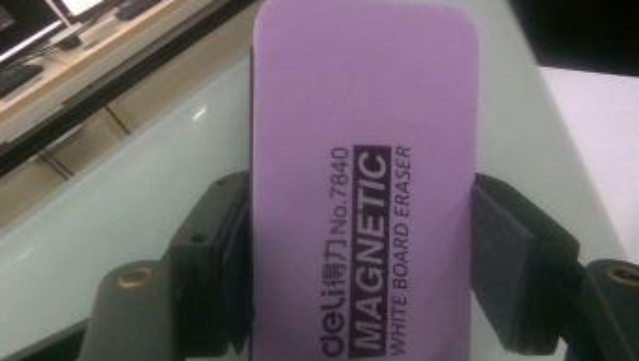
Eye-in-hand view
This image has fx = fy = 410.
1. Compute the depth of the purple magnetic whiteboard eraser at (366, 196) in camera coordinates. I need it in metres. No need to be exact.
0.08 m
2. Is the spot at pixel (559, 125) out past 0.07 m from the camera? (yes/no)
Yes
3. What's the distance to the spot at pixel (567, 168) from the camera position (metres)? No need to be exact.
0.17 m
